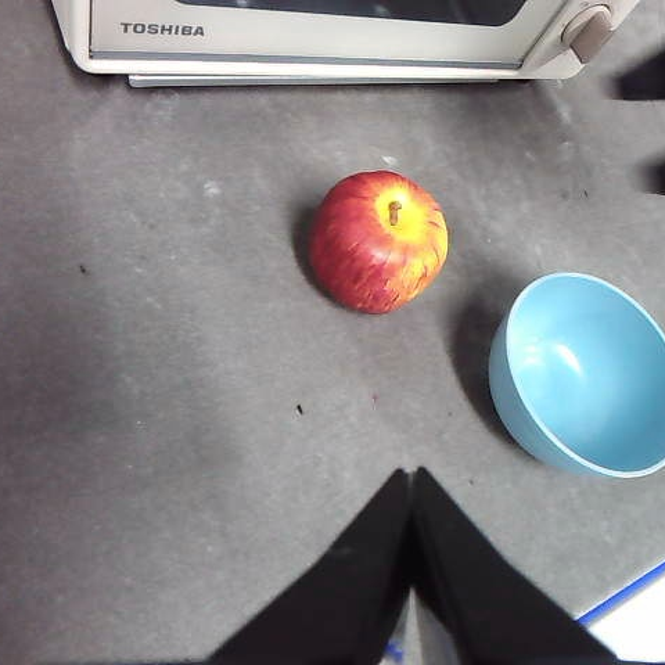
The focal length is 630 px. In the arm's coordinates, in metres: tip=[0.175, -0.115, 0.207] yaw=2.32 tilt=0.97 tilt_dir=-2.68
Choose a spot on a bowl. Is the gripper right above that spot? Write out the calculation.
Bowl: at (585, 373)
Spot straight below the gripper: (245, 618)
Offset right in the image ≈ 0.195 m
Offset up in the image ≈ 0.154 m
Image right, in the arm's axes = (cos(yaw), sin(yaw)) = (cos(2.32), sin(2.32)) = (-0.681, 0.732)
Image up, in the arm's axes = (-sin(yaw), cos(yaw)) = (-0.732, -0.681)
Move = offset right * image right + offset up * image up = 0.195 * (-0.681, 0.732) + 0.154 * (-0.732, -0.681) = (-0.246, 0.038) m
New position = tip + move = (0.175, -0.115) + (-0.246, 0.038) = (-0.071, -0.077) m
Length of the move = sqrt((-0.246)^2 + 0.038^2) = 0.249 m
Lined up (within 0.02 m)? 0.249 >= 0.02, so no
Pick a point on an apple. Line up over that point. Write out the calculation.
Apple: at (378, 238)
Spot straight below the gripper: (245, 618)
Offset right in the image ≈ 0.031 m
Offset up in the image ≈ 0.170 m
Image right, in the arm's axes = (cos(yaw), sin(yaw)) = (cos(2.32), sin(2.32)) = (-0.681, 0.732)
Image up, in the arm's axes = (-sin(yaw), cos(yaw)) = (-0.732, -0.681)
Move = offset right * image right + offset up * image up = 0.031 * (-0.681, 0.732) + 0.170 * (-0.732, -0.681) = (-0.146, -0.093) m
New position = tip + move = (0.175, -0.115) + (-0.146, -0.093) = (0.029, -0.208) m
Length of the move = sqrt((-0.146)^2 + (-0.093)^2) = 0.173 m
Lined up already (within 0.02 m)? 0.173 >= 0.02, so no
